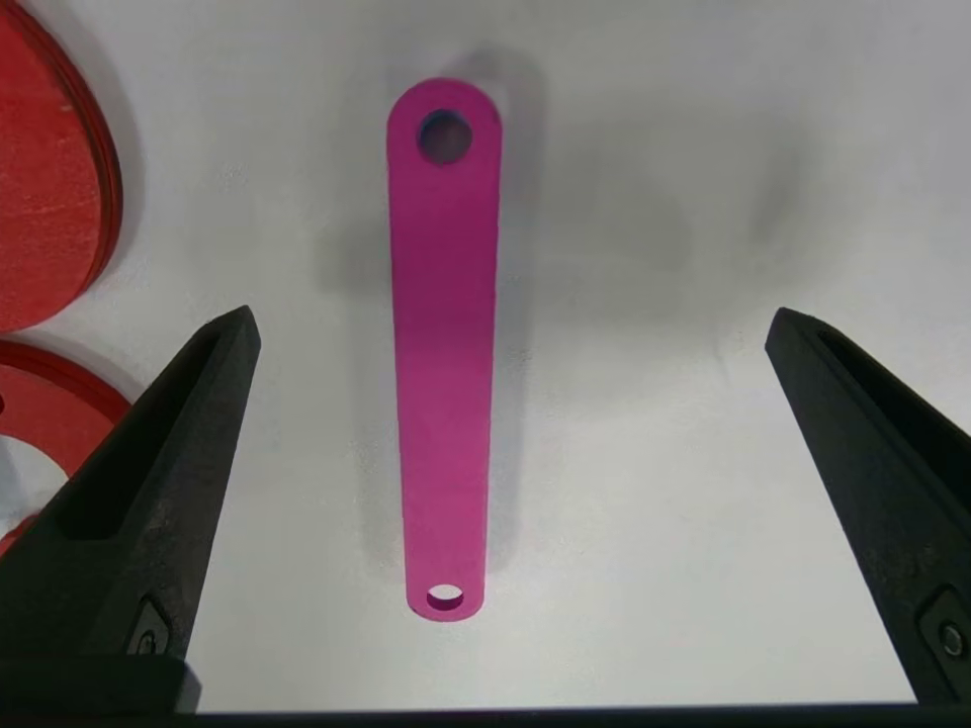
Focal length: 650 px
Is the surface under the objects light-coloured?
Yes, it is
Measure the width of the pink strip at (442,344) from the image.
2.0 centimeters
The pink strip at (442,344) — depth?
13.1 centimeters
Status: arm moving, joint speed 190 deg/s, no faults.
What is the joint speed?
190 deg/s
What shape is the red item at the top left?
Round, like a disc
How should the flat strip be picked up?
Grip its long sides near the middle
